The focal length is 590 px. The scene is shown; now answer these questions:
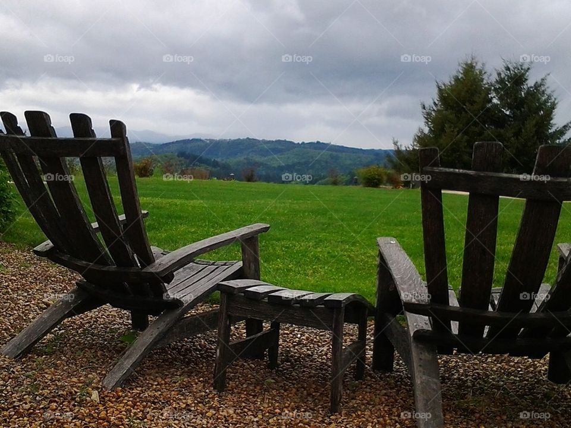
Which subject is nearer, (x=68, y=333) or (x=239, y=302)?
(x=239, y=302)

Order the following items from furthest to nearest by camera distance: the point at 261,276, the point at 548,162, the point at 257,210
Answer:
the point at 257,210 → the point at 261,276 → the point at 548,162

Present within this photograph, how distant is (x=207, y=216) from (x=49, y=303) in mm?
5441

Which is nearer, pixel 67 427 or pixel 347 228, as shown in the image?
pixel 67 427

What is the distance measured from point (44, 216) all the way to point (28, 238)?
12.4 ft

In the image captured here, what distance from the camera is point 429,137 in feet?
94.8

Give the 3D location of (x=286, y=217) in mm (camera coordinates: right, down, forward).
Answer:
(16, 60, 10766)

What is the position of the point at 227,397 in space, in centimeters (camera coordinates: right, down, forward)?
(-31, 97, 312)

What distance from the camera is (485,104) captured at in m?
28.5

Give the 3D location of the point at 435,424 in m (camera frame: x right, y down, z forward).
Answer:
(0.63, 0.89, 2.49)

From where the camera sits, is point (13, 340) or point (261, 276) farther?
point (261, 276)

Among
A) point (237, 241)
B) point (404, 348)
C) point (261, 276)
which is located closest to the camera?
point (404, 348)

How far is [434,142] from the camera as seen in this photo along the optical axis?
2792cm

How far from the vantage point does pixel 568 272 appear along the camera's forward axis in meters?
2.54

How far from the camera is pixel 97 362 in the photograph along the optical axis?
136 inches

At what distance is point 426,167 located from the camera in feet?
7.86

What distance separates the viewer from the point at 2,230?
22.7 feet

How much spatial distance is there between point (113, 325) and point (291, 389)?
1.66 meters

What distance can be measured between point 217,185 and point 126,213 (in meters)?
15.0

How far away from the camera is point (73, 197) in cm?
318

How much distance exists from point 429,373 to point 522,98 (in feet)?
95.5

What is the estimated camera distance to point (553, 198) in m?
2.28

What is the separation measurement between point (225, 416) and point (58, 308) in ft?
4.80
